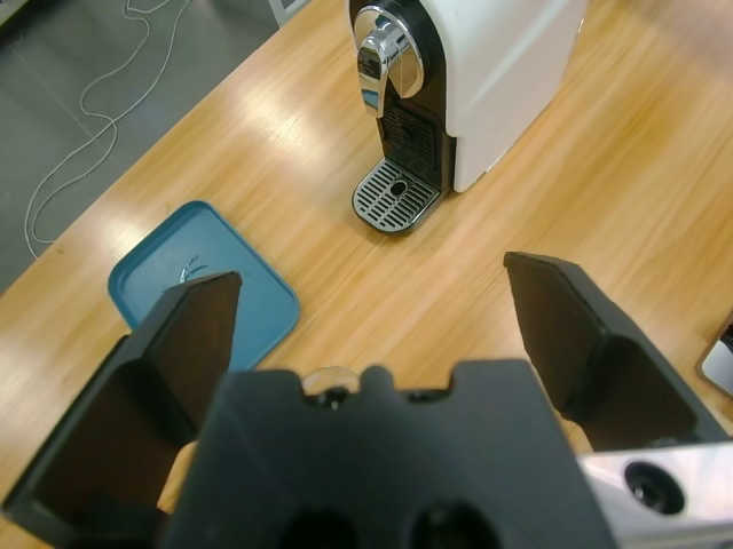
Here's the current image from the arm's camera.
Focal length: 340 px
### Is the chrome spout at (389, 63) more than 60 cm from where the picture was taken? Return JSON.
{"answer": false}

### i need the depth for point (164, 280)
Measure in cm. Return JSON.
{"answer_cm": 42.6}

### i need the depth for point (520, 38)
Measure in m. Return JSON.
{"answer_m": 0.260}

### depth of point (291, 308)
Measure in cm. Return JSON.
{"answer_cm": 38.5}

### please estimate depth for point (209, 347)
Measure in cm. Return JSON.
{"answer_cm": 9.5}

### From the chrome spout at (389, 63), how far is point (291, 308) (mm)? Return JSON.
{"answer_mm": 253}

